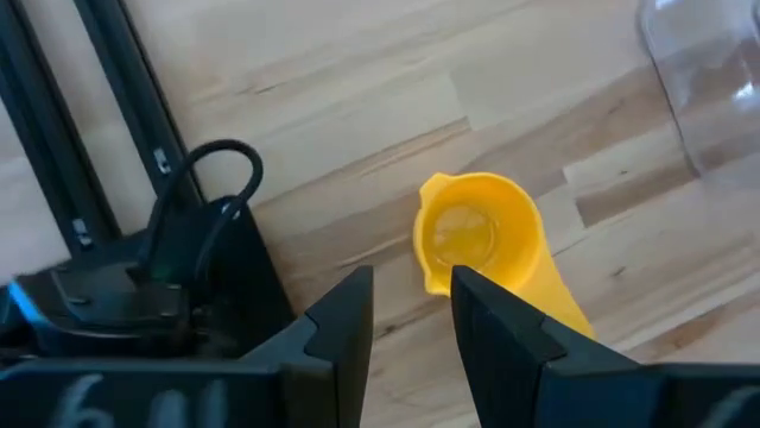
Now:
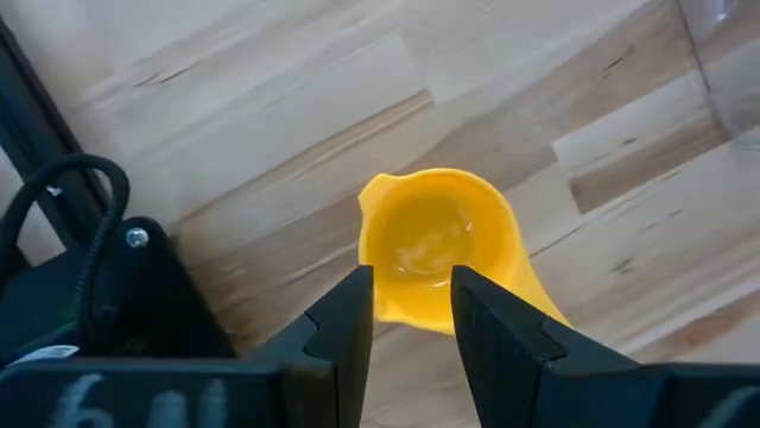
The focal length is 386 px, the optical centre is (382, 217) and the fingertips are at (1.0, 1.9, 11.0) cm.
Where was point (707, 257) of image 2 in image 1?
[686, 271]
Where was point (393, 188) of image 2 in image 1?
[446, 186]
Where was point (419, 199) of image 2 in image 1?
[465, 198]
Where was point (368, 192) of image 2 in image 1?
[427, 187]
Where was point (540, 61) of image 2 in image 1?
[555, 104]
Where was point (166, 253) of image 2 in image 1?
[251, 230]
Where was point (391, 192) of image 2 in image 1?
[444, 189]
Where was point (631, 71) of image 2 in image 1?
[622, 119]
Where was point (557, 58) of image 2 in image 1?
[567, 104]
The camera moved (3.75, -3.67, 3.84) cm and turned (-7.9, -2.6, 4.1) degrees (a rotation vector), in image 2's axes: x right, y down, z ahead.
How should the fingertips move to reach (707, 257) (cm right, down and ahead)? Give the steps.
Match in image 1: (686, 271)
Lens distortion: small
With the camera's turn undone = (686, 271) rotated by (7.9, 2.6, -4.1) degrees = (715, 195)
Parallax in y = 195 - 257 = -62 px
Pixels from centre = 195 - 217 = -22 px
Depth = (focal length * move down - pixels from centre * move ahead) / parallax = (386 * (-3.67) - (-22) * 3.84) / (-62) = (-1416.62 - (-84.48)) / (-62) = -1332.14 / (-62) = 21.5 cm
Right of the camera ~ 18.3 cm
Down from the camera ~ 2.3 cm
From the fingertips = (right, down, depth) - fingertips = (18.3, 2.3, 21.5) - (1.0, 1.9, 11.0) = (17.3, 0.4, 10.5) cm
Is that point where the fingertips would close? no
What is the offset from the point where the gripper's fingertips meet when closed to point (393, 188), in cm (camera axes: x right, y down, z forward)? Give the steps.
Match in image 1: (446, 186)
Lens distortion: small
With the camera's turn undone = (446, 186) rotated by (7.9, 2.6, -4.1) degrees = (461, 126)
Parallax in x = 461 - 393 = 68 px
Pixels from centre = 461 - 382 = 79 px
Depth = (focal length * move right - pixels from centre * move ahead) / parallax = (386 * 3.75 - 79 * 3.84) / 68 = (1447.5 - 303.36) / 68 = 1144.14 / 68 = 16.8 cm
Right of the camera = (x - centre x) * depth / focal length = (393 - 382) * 16.8 / 386 = 0.5 cm
Down from the camera = (y - centre y) * depth / focal length = (188 - 217) * 16.8 / 386 = -1.3 cm
From the fingertips = (right, down, depth) - fingertips = (0.5, -1.3, 16.8) - (1.0, 1.9, 11.0) = (-0.5, -3.2, 5.8) cm
Is that point where the fingertips would close? no
